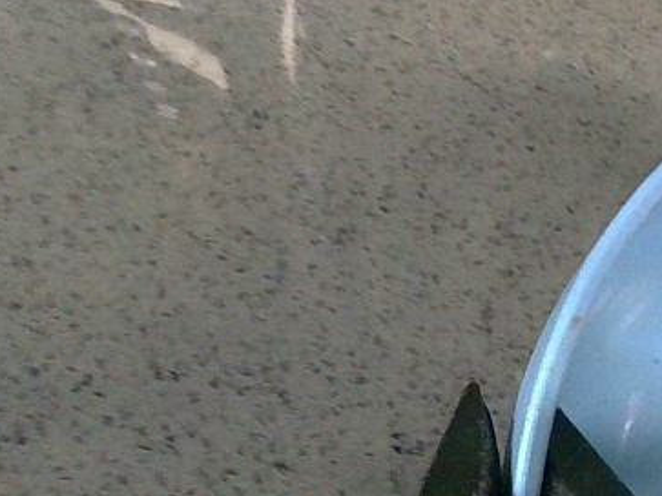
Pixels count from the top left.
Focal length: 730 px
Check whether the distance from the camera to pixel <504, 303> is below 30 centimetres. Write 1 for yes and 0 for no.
1
